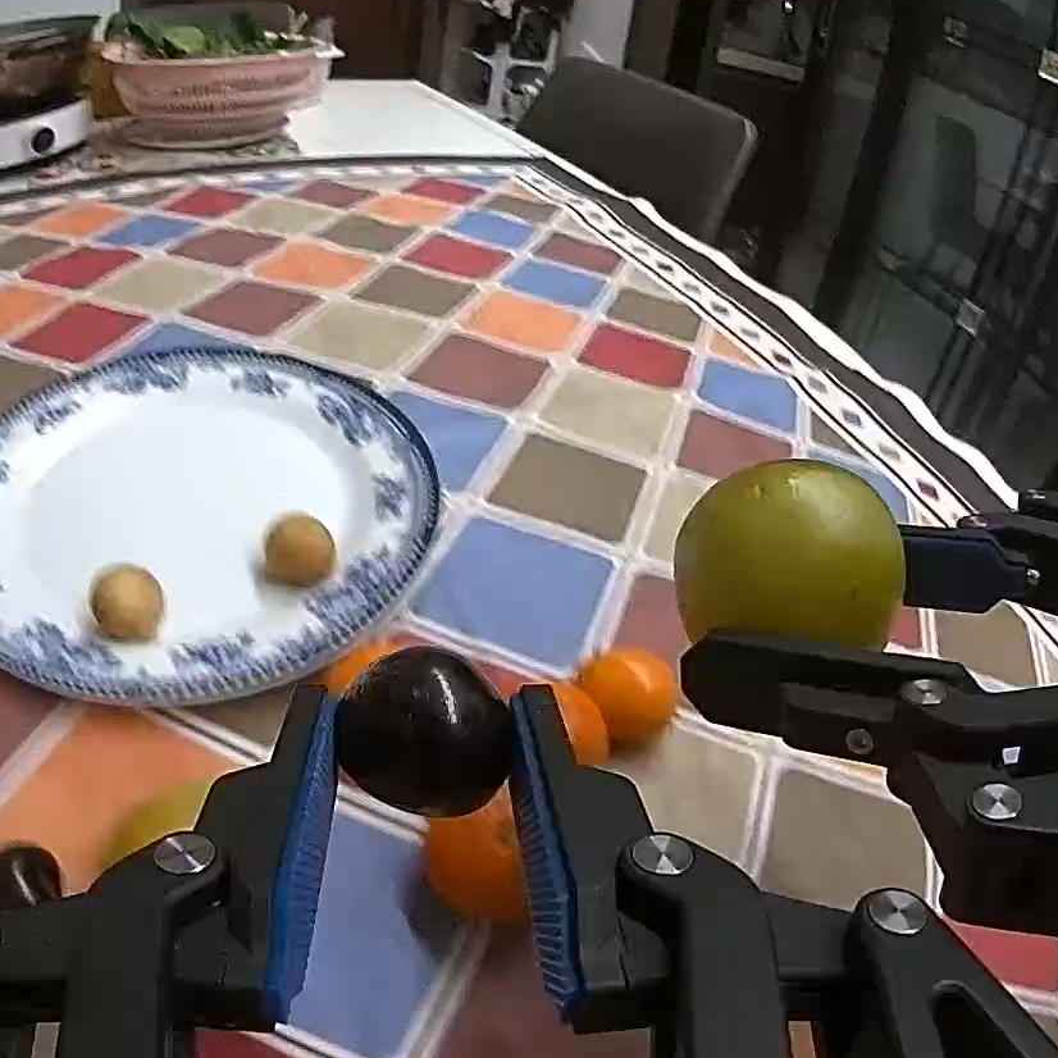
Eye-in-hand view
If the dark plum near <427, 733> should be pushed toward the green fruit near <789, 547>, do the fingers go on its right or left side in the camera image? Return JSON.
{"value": "left"}
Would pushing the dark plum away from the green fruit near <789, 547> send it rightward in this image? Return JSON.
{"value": "no"}
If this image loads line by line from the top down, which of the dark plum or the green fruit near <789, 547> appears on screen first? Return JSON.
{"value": "the green fruit"}
